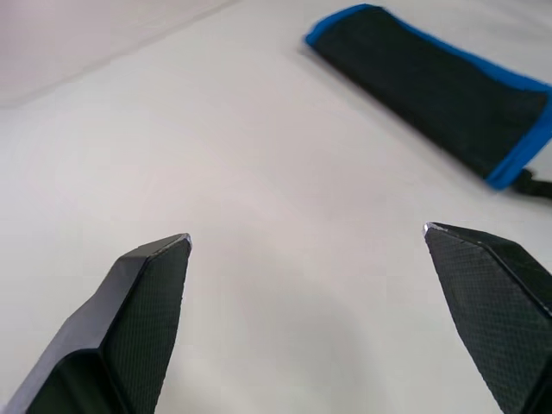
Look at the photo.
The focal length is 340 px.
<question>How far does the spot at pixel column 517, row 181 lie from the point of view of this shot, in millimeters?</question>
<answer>200 millimeters</answer>
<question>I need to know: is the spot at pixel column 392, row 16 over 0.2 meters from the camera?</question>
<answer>yes</answer>
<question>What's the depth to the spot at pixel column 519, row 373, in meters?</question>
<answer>0.062 meters</answer>
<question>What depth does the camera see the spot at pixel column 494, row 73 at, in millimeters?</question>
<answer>253 millimeters</answer>
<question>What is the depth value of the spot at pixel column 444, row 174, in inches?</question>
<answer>8.0 inches</answer>
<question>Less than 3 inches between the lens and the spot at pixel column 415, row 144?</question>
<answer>no</answer>
